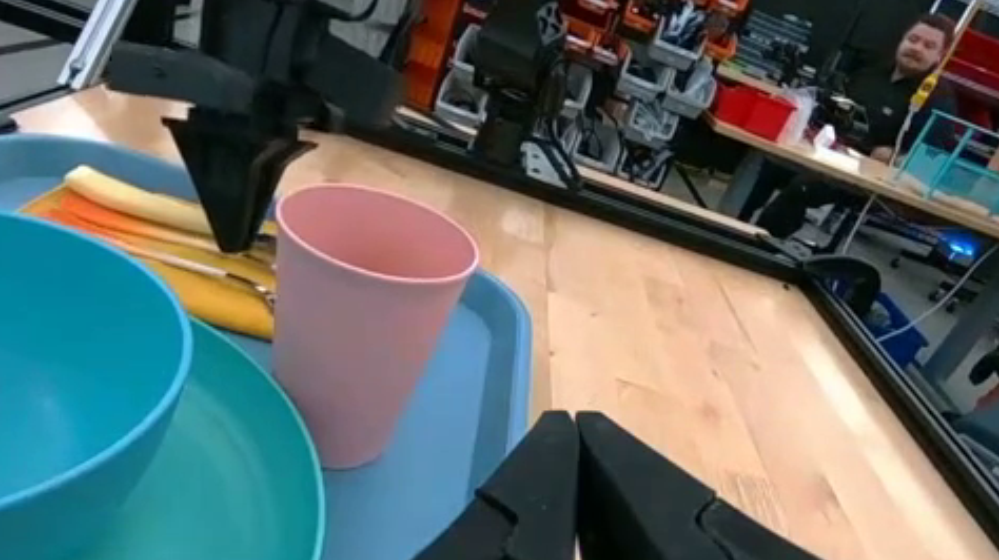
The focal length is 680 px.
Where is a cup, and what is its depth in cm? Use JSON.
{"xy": [384, 314], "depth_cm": 25.6}
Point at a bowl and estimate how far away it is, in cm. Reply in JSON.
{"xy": [9, 335], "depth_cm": 25.9}
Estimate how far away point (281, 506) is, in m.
0.261
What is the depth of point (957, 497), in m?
0.478
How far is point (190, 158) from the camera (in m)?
0.351
